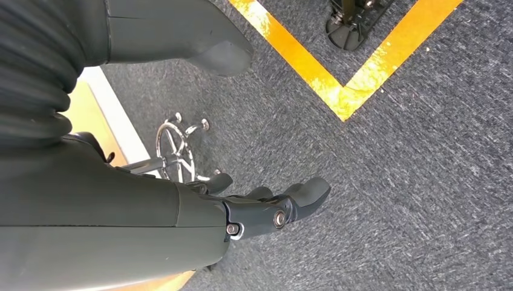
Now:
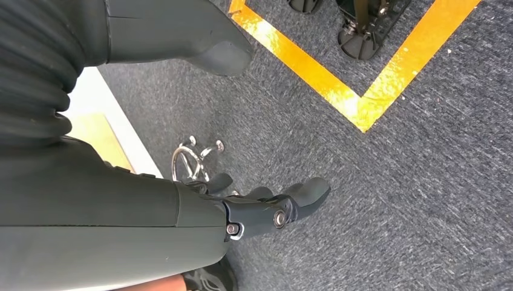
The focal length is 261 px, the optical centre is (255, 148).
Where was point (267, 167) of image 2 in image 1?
[249, 148]
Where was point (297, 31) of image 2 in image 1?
[287, 15]
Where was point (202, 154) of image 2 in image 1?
[187, 132]
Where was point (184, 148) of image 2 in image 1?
[169, 124]
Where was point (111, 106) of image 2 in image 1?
[96, 76]
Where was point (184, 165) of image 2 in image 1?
[168, 141]
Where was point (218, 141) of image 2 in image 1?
[204, 120]
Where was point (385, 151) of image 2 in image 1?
[361, 141]
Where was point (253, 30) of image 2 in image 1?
[245, 9]
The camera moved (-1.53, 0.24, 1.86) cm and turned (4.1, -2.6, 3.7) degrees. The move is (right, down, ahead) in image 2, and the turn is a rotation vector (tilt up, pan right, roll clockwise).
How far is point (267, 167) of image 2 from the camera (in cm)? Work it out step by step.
Match in image 1: (249, 148)
Lens distortion: small
With the camera's turn undone = (249, 148) rotated by (-4.1, 2.6, -3.7) degrees = (261, 167)
Shift in x = 261 - 267 = -6 px, too small to triangulate
Depth by eye: about 87.9 cm
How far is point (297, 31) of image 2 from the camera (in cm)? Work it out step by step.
Match in image 1: (287, 15)
Lens distortion: small
With the camera's turn undone = (287, 15) rotated by (-4.1, 2.6, -3.7) degrees = (290, 35)
Shift in x = 290 - 297 = -7 px, too small to triangulate
Depth by eye: about 67.8 cm
